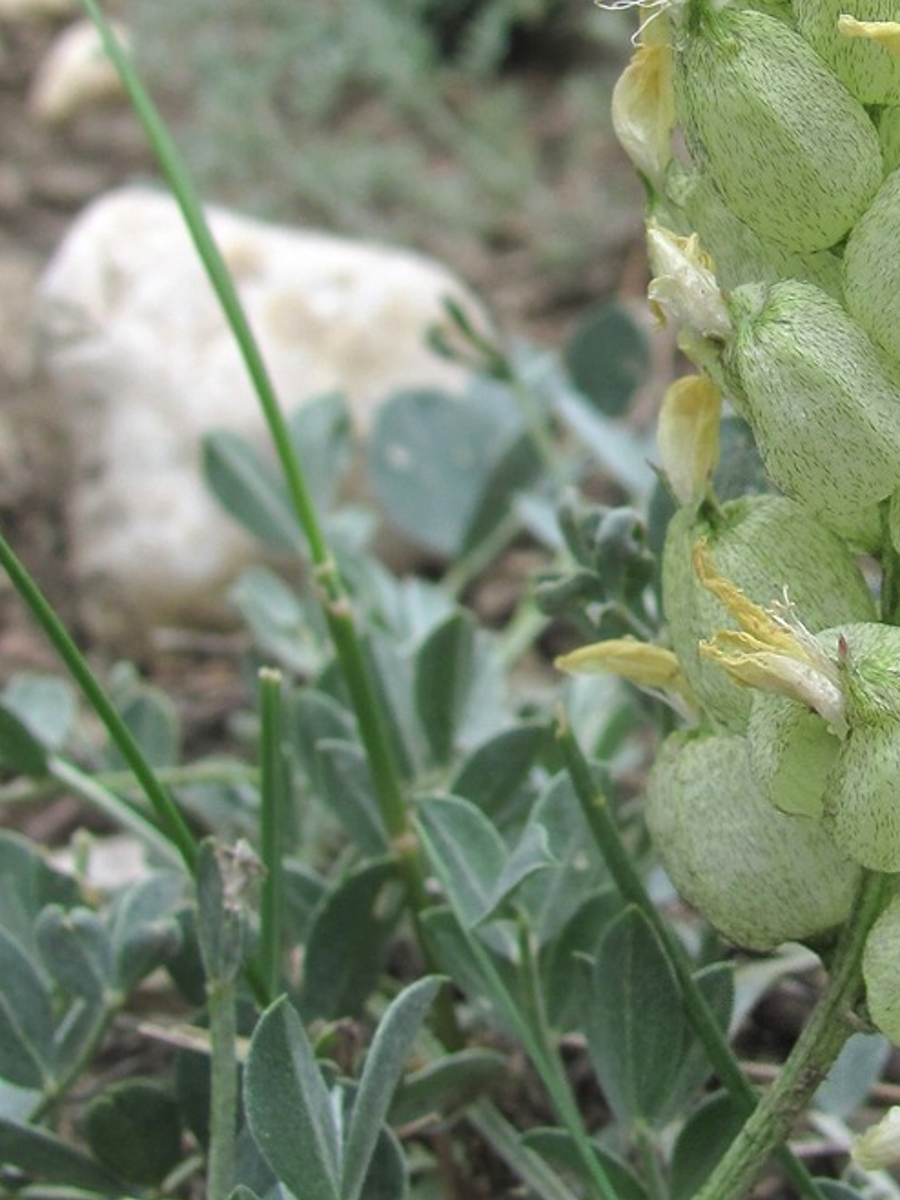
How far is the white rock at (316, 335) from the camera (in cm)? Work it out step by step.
Opposite edges: (37, 319), (483, 319)
Actual span ~ 4.7 cm
Span in pixels = 483 - 37 = 446 px
Focal length ~ 2970 px
Depth = focal length * actual span / span in pixels = 2970 * 4.7 / 446 = 31.3 cm
